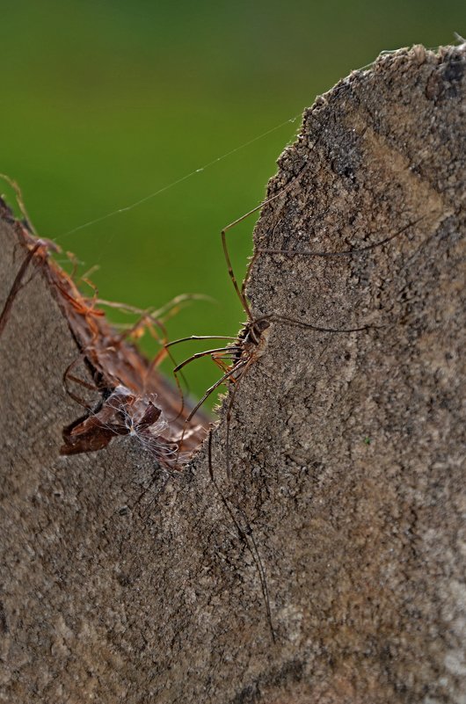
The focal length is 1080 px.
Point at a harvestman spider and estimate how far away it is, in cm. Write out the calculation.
Pixel: (244, 359)
Edge pixels: (273, 637), (297, 177)
Apparent size = √((297 - 273)² + (637 - 177)²) = 461 px
True size ≈ 5.2 cm
Depth = focal length · true size / apparent size = 1080 · 5.2 / 461 = 12.2 cm
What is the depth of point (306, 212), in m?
0.117
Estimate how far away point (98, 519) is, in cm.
12.8
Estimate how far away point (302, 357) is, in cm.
11.8
